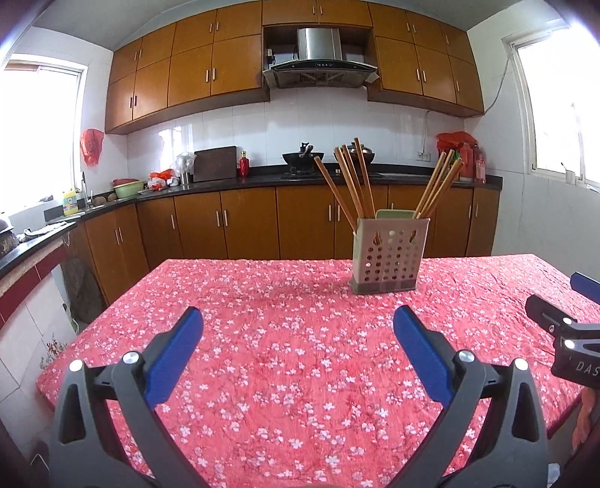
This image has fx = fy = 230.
Operator: which is nearer, the point at 302,208 or the point at 224,387
Robot: Looks like the point at 224,387.
Operator: The point at 153,122 or the point at 436,326, farther from camera?
Robot: That's the point at 153,122.
Operator: How far would I have to move to get from the point at 436,326 to the point at 302,208 in a straight line, in cm?
Robot: ~130.4 centimetres
Operator: How far is the point at 220,57 from where the picture was taken, in cm?
Robot: Around 131.9 centimetres.
Operator: Distance from camera to the point at 216,344: does it exceed 12 centimetres? Return a boolean.
Robot: true
Operator: Camera-to-point at 311,363 range, in cm?
Robot: Estimated at 26.6 centimetres.
